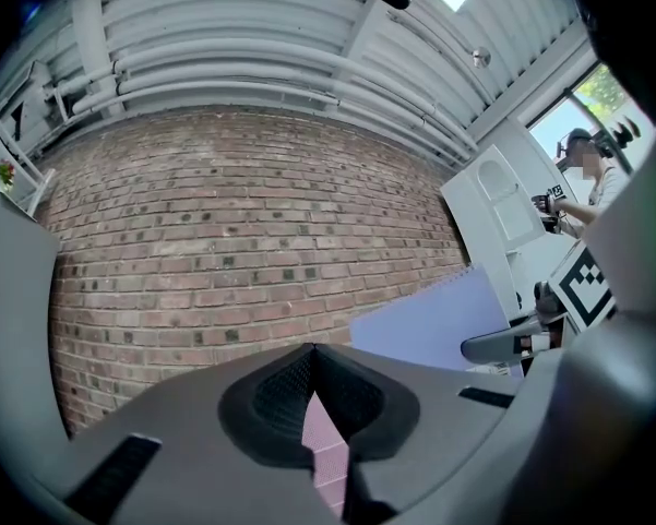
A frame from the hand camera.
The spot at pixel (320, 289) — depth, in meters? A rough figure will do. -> It's 0.58 m away.
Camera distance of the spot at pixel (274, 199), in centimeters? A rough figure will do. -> Roughly 62 cm.
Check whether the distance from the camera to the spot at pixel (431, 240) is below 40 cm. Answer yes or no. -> no
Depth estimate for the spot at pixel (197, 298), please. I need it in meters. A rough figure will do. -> The camera is 0.41 m from the spot at pixel (197, 298).
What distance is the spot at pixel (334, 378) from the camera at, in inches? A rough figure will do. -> About 3 in.
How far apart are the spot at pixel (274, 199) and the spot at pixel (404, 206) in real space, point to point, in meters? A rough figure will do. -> 0.76 m
